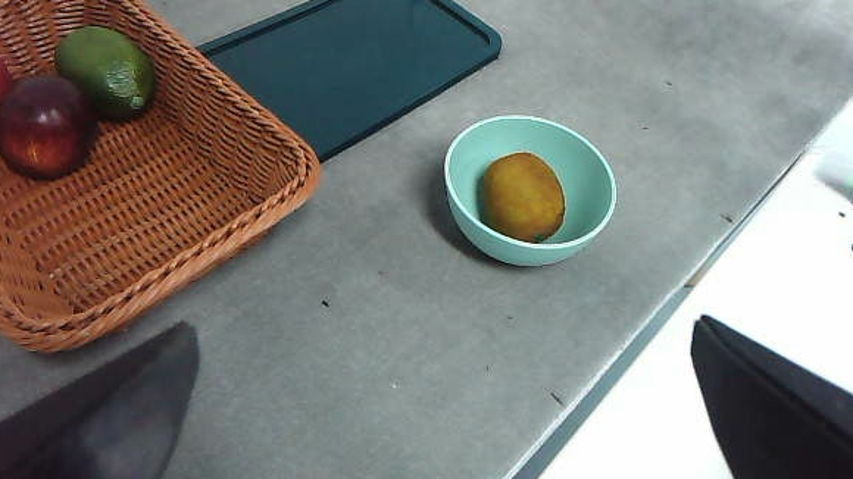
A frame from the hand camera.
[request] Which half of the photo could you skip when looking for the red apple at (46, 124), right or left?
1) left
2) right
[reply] 2
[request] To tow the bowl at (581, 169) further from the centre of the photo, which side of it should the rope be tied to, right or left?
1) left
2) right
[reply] 2
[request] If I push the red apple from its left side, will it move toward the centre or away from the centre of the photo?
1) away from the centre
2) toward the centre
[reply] 2
